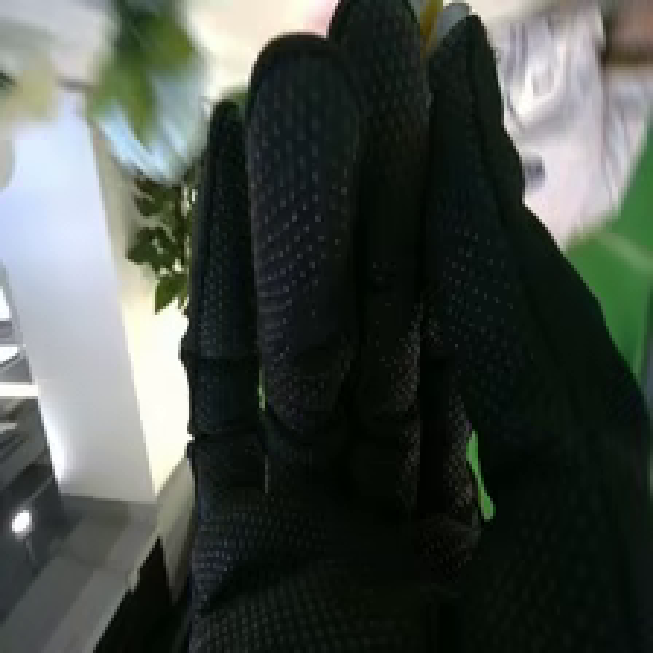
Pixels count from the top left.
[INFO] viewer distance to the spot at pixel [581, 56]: 26.5 inches
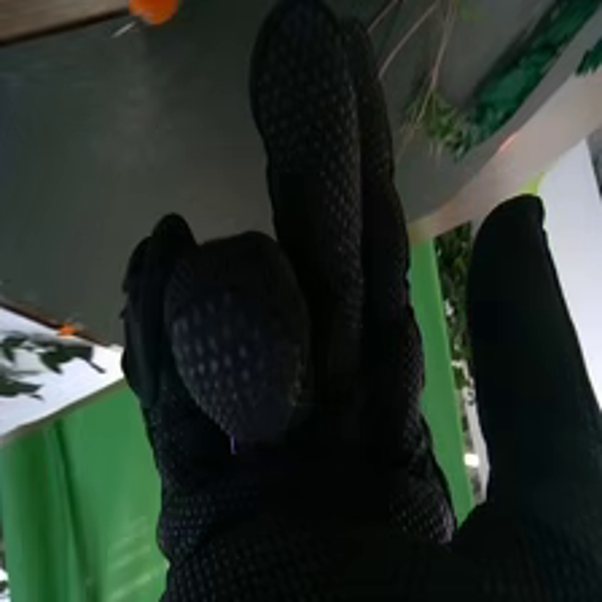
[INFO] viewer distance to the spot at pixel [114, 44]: 3.8 inches
